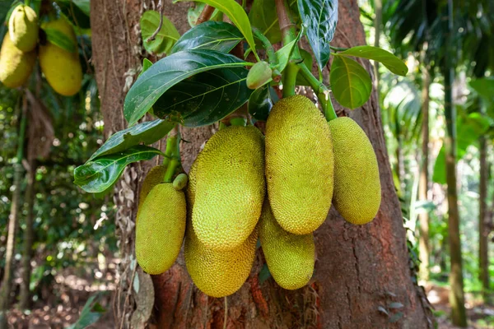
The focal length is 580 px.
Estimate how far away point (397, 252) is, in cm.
205.0
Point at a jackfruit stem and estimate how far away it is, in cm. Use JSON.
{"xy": [319, 92], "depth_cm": 157.2}
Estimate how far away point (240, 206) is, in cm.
136.2
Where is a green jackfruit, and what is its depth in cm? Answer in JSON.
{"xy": [299, 164], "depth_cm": 137.6}
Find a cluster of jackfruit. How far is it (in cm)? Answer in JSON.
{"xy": [259, 199], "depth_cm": 142.2}
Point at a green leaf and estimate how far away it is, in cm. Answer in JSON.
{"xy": [171, 77], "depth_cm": 132.7}
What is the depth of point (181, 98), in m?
1.456
